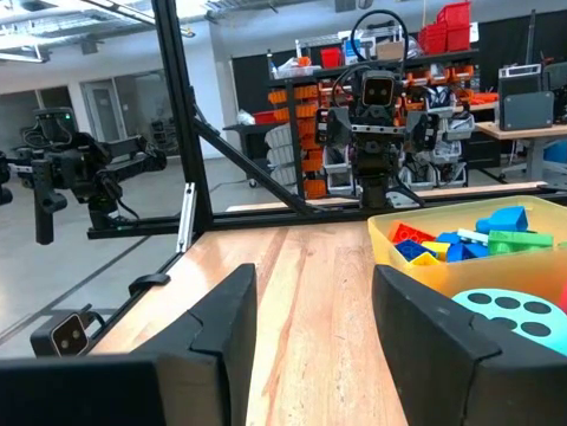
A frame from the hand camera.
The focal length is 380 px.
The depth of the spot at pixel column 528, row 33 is 4.19 meters.
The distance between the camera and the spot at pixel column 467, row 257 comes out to 0.46 meters.
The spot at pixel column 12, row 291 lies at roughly 2.68 meters from the camera.
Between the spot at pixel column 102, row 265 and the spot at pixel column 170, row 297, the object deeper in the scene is the spot at pixel column 102, row 265.
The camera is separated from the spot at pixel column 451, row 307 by 0.08 meters.
